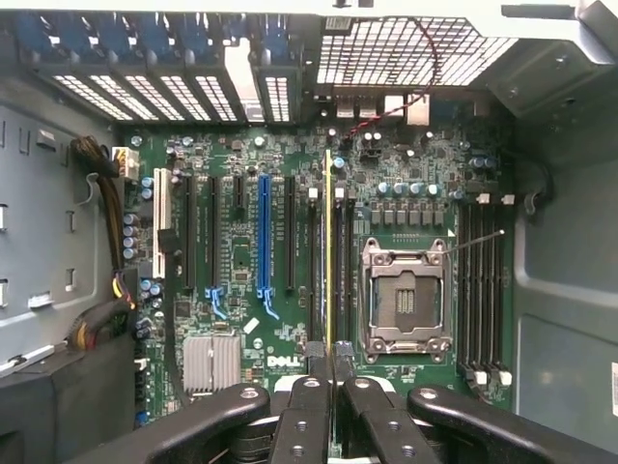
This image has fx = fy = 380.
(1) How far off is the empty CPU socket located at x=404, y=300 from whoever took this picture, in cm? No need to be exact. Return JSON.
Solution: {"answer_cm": 31}
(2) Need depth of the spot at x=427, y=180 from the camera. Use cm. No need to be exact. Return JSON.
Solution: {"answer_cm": 31}
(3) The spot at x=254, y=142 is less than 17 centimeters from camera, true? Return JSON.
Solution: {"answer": false}
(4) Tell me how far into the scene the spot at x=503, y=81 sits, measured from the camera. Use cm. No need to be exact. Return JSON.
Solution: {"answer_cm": 25}
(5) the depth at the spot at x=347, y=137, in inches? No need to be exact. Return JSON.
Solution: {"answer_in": 12}
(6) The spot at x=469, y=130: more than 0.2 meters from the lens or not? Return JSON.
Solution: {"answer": true}
